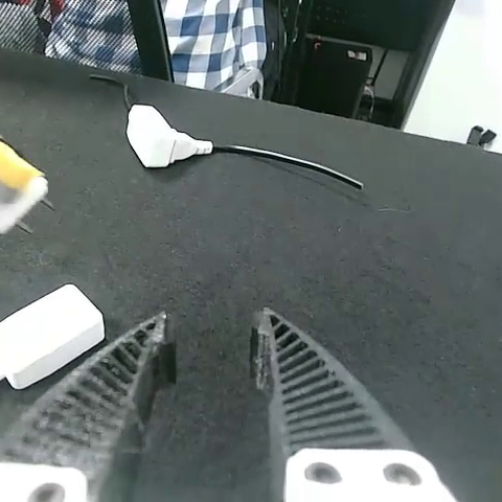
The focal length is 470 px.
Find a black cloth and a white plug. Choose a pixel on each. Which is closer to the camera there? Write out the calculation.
Black cloth: pixel (416, 274), depth ≈ 27.7 cm
White plug: pixel (42, 337), depth ≈ 21.7 cm
Compare the depths: 21.7 < 27.7
Answer: white plug
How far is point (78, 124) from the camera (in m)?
0.374
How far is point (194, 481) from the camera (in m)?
0.190
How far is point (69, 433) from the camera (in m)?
0.088
